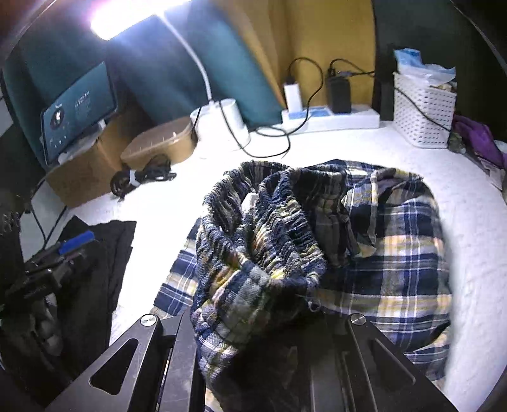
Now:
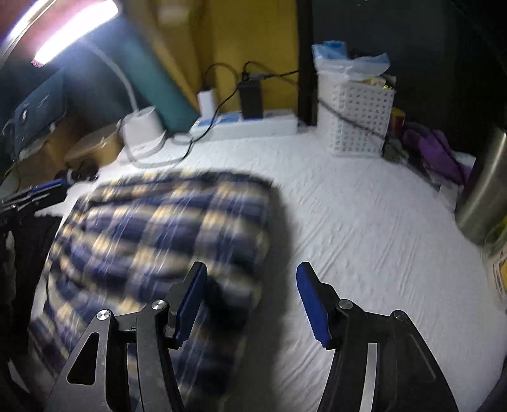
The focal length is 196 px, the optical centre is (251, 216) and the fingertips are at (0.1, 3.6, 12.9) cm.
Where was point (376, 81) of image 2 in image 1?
[446, 87]
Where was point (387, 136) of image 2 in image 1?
[451, 131]
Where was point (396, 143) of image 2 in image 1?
[457, 136]
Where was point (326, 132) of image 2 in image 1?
[408, 127]
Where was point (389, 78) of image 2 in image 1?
[453, 84]
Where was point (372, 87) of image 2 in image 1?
[443, 91]
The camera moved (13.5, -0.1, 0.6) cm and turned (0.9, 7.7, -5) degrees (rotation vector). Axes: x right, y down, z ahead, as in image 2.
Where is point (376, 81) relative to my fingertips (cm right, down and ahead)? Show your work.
Same point in image 1: (446, 87)
Lens distortion: too large to triangulate
Depth ≈ 15.7 cm
Right of the camera ≈ 15.0 cm
Down from the camera ≈ -16.3 cm
From the fingertips = (right, down, depth) − fingertips = (15.0, -16.3, 15.7) − (0.1, 3.6, 12.9) = (14.9, -19.9, 2.8) cm
Between the fingers? no
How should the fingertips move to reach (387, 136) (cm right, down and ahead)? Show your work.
Same point in image 1: (451, 131)
Lens distortion: too large to triangulate
Depth ≈ 21.4 cm
Right of the camera ≈ 19.4 cm
Down from the camera ≈ -11.4 cm
From the fingertips = (right, down, depth) − fingertips = (19.4, -11.4, 21.4) − (0.1, 3.6, 12.9) = (19.3, -15.0, 8.5) cm
Between the fingers? no
